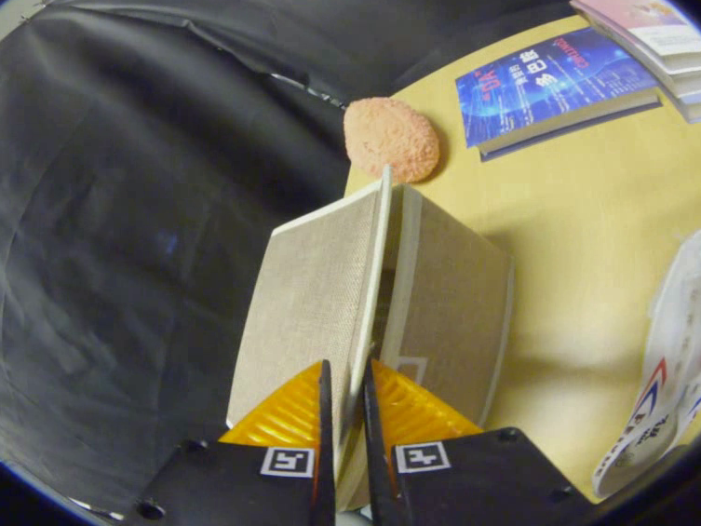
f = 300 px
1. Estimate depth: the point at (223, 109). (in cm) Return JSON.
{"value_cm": 57.6}
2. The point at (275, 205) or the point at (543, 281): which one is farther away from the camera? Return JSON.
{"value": "point at (275, 205)"}
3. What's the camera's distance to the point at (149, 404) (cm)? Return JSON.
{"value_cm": 46.3}
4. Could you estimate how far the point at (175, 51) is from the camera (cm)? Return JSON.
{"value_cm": 46.3}
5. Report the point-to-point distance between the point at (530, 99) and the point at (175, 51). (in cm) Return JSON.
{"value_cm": 75.6}
